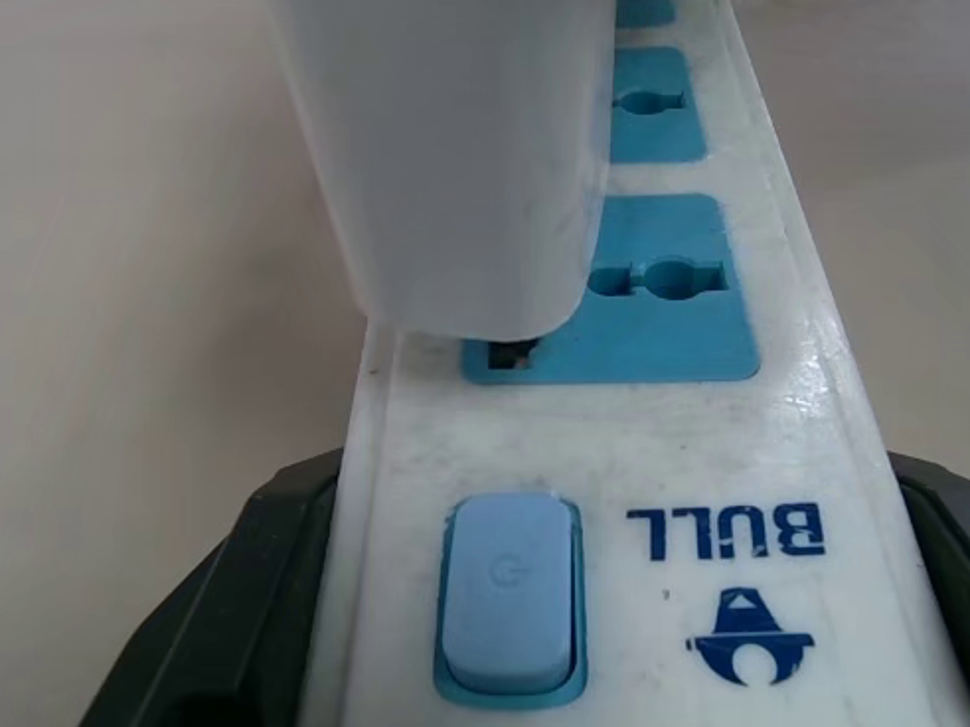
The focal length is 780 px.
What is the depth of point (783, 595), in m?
0.07
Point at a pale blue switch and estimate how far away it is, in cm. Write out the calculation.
Position in the image: (508, 567)
Endpoints: (507, 494), (507, 694)
Size in pixels = 694 − 494 = 200 px
Real size ≈ 1.7 cm
Depth = focal length × real size / size in pixels = 780 × 1.7 / 200 = 6.6 cm
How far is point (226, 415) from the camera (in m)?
0.12
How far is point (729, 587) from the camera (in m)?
0.07
